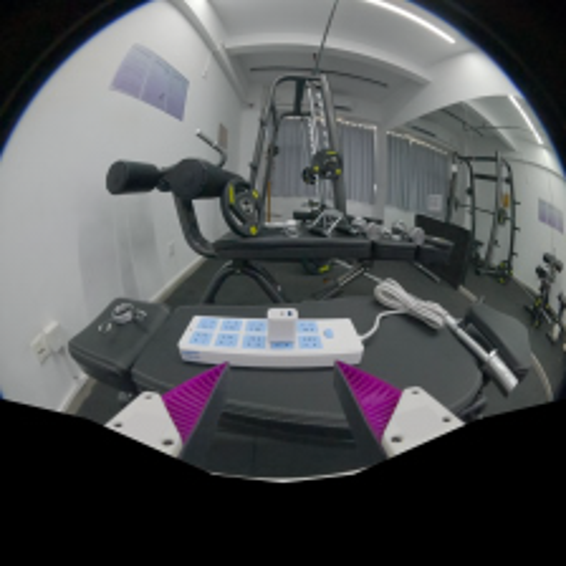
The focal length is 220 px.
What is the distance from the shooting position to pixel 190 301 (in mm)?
1535

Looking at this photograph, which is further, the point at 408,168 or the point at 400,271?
the point at 408,168

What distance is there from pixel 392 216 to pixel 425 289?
9.901 ft

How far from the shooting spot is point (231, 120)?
8.498 feet

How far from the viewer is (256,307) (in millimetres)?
495

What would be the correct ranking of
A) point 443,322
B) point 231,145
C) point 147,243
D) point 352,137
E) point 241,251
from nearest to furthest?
point 443,322, point 241,251, point 147,243, point 231,145, point 352,137

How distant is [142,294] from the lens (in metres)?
1.246

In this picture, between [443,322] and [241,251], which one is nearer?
[443,322]

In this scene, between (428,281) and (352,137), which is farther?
(352,137)

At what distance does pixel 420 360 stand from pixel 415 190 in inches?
204.30

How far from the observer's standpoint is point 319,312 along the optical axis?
1.566 ft

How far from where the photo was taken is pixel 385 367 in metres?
0.322

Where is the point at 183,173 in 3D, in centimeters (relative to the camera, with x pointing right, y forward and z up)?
(-31.9, 59.0, 34.7)

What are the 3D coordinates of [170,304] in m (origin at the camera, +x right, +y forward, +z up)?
(-0.834, 1.483, -0.165)

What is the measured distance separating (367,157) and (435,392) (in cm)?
488.0

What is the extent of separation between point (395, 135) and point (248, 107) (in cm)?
316.6

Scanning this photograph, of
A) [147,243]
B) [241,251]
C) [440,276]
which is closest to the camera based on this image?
[241,251]

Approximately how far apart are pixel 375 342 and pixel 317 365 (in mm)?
136

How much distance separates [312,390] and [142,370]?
0.898 ft

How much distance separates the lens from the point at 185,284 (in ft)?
5.920

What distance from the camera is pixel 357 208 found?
438.3 cm

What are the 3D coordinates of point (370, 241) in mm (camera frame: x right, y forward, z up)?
(370, 882, 174)

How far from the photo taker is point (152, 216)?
128.4 centimetres
